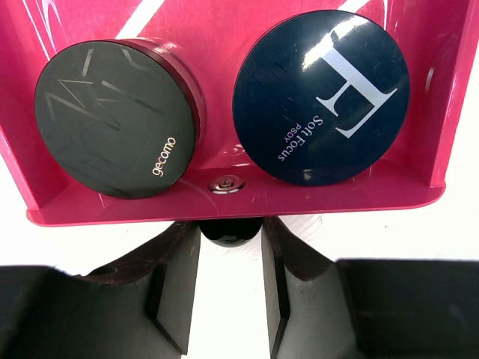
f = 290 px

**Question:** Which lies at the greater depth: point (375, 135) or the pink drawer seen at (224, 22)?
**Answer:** The pink drawer seen at (224, 22)

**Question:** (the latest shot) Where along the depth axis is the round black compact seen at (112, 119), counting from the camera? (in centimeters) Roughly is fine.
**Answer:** 11cm

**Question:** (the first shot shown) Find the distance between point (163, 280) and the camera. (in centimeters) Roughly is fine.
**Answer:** 8cm

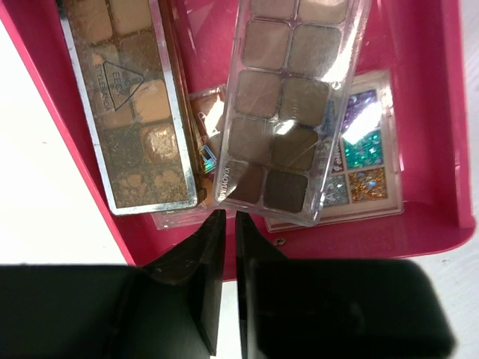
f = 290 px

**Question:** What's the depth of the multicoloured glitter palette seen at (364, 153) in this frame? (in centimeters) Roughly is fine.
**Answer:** 14cm

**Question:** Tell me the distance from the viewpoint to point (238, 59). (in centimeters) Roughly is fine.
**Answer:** 13cm

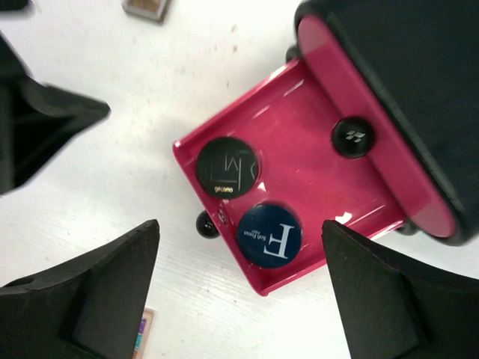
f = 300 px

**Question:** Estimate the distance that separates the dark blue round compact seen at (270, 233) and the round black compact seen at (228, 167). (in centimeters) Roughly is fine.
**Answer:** 7cm

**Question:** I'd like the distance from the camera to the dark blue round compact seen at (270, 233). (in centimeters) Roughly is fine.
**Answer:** 28cm

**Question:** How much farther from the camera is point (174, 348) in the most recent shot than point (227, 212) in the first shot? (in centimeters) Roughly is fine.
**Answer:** 24cm

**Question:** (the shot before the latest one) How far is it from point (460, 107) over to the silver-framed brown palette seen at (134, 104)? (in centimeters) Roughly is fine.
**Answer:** 14cm

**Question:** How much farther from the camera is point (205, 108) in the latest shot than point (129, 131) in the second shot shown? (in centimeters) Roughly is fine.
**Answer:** 22cm

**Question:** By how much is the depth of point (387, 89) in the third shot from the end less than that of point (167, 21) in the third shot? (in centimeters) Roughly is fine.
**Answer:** 27cm

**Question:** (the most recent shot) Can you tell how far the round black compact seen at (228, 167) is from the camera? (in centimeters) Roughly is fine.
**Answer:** 28cm

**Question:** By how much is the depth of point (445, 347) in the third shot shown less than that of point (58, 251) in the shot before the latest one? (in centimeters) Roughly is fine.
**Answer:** 17cm

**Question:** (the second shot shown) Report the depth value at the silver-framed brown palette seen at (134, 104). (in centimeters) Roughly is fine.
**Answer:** 14cm

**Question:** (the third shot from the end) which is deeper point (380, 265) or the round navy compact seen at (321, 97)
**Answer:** The round navy compact seen at (321, 97)

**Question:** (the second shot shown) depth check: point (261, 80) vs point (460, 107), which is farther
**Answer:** Point (261, 80)

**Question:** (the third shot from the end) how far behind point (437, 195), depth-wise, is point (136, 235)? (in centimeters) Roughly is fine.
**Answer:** 9cm

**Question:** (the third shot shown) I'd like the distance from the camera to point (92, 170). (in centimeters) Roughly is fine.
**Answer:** 36cm

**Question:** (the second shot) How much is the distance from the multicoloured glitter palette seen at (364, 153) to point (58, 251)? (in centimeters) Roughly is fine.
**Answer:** 23cm

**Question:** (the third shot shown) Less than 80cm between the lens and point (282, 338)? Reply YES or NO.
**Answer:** YES

